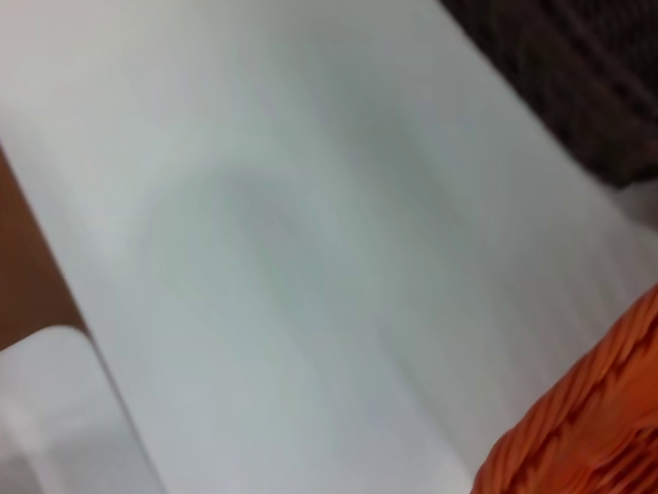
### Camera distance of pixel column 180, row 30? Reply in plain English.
Somewhere near 37.0 centimetres.

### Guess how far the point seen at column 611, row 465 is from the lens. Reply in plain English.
It's 29.8 centimetres away.

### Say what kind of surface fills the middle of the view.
A plain whitish surface

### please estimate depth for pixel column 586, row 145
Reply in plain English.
32.6 centimetres from the camera.

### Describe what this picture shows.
A blurry close view of a broad, pale expanse, with a ribbed orange item at the lower right, a dark brown textured item at the upper right, and a white round-cornered object at the lower left.

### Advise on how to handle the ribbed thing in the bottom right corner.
Grip it gently and avoid snagging or crushing its ridges.

